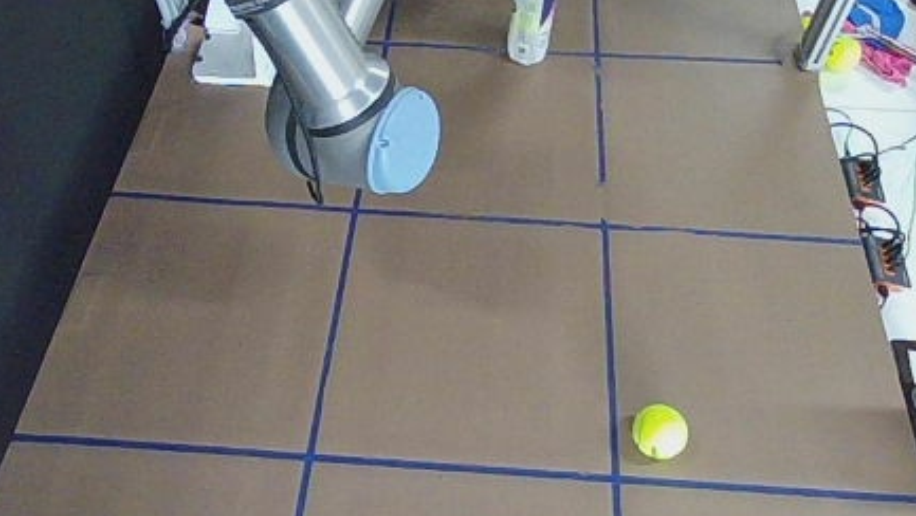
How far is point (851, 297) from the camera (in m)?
1.161
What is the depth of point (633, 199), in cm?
126.8
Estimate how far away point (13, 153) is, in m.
1.136
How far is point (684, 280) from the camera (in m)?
1.181
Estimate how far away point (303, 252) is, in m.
1.204
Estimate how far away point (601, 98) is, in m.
1.398
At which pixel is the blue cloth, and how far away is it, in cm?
(872, 7), 167.4 cm
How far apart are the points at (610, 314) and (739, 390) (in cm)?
20.4
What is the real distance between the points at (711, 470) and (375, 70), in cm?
65.9
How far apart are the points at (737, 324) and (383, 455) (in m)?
0.540
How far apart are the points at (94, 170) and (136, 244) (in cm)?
26.5
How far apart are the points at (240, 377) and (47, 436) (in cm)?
25.7
